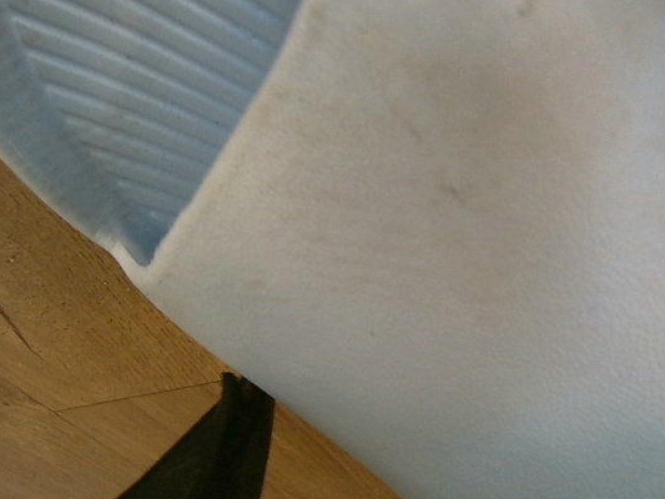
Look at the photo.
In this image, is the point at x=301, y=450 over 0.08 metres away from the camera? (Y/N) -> Y.
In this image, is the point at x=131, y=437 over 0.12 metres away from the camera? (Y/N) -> Y.
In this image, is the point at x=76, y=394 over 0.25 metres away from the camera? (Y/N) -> N.
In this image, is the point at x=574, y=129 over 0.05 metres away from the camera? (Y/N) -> Y.
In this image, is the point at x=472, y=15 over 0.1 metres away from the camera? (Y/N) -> N.
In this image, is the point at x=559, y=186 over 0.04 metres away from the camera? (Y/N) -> Y.
